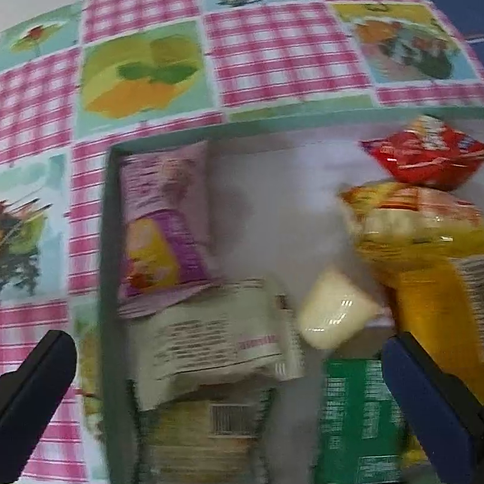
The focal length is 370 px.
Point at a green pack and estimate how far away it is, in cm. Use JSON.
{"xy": [357, 420], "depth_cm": 15.2}
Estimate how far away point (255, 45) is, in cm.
28.9
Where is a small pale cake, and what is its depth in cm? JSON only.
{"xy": [333, 312], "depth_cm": 17.3}
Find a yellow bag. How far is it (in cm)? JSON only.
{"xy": [441, 264], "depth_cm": 15.4}
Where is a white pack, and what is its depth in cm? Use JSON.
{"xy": [219, 342], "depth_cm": 17.7}
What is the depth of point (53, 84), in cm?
29.9
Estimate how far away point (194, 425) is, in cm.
16.6
